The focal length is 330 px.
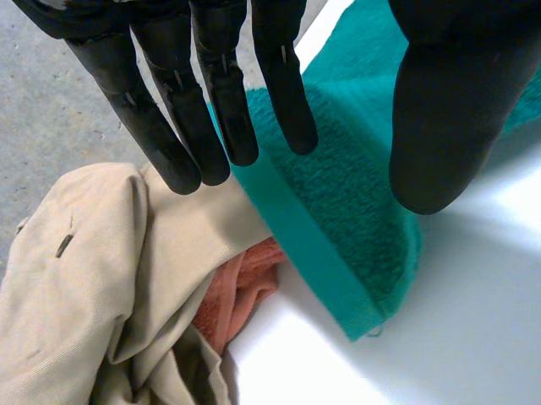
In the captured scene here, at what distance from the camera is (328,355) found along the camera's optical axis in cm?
16.1

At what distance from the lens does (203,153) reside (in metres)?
0.127

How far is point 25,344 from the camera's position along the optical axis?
172 mm

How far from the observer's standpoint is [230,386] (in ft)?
0.643

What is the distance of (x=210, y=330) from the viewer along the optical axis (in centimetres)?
20.4

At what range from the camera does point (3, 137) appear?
0.449 meters

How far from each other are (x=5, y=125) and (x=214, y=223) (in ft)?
1.461

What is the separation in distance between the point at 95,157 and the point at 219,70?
1.478 ft

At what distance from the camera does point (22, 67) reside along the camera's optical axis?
1.446 ft

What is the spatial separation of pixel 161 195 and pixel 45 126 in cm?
38.7

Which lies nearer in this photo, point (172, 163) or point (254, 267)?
point (172, 163)

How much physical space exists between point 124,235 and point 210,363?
0.288 feet

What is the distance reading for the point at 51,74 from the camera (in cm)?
45.5

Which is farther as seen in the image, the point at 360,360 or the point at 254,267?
the point at 254,267

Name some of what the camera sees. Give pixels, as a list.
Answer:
- towel (338, 194)

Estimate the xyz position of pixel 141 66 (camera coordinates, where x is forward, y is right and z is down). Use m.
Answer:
(0.498, -0.196, -0.211)

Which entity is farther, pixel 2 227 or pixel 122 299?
pixel 2 227

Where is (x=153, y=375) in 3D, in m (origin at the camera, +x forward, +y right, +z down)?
(0.180, -0.064, 0.093)
